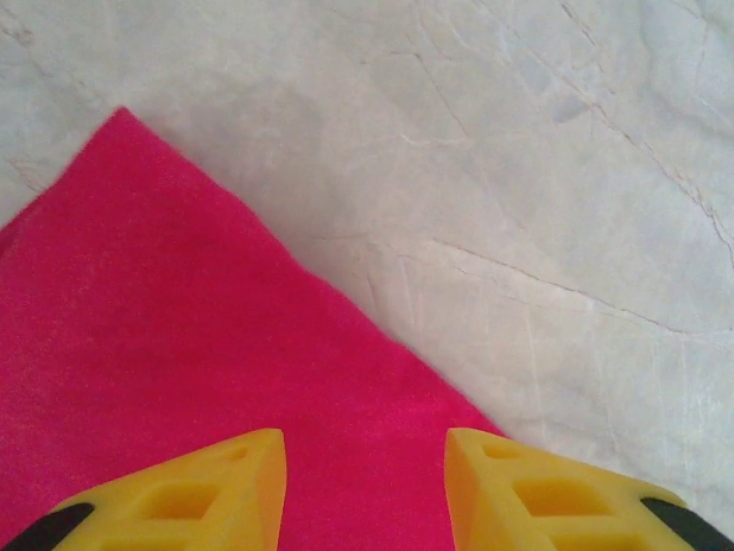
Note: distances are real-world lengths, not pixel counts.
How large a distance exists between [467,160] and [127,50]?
0.09 m

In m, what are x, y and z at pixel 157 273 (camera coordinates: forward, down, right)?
(0.116, 0.000, -0.053)

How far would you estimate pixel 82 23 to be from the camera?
101mm

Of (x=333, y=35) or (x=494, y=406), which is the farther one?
(x=494, y=406)

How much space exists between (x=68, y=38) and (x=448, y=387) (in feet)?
0.43

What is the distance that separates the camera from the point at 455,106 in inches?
4.85

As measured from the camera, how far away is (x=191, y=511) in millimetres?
71

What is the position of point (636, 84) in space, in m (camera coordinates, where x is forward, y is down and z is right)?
(0.133, -0.054, 0.077)

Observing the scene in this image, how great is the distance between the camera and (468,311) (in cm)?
13.9

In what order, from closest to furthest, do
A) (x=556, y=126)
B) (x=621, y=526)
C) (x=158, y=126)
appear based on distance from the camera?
(x=621, y=526) → (x=158, y=126) → (x=556, y=126)

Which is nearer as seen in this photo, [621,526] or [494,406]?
[621,526]

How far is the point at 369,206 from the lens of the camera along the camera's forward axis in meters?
0.12

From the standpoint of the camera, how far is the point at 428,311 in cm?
13.6

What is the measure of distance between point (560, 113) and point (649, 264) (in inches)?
2.30

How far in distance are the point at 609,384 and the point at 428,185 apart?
95mm

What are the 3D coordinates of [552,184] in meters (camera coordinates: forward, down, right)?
(0.135, -0.026, 0.054)

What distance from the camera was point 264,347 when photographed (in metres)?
0.13

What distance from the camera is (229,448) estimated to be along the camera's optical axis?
80 mm

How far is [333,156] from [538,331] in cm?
8.3

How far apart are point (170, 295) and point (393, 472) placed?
8.4cm

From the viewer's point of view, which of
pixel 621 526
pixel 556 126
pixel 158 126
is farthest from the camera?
pixel 556 126

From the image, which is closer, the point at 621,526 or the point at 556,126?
the point at 621,526

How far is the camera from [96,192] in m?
0.11
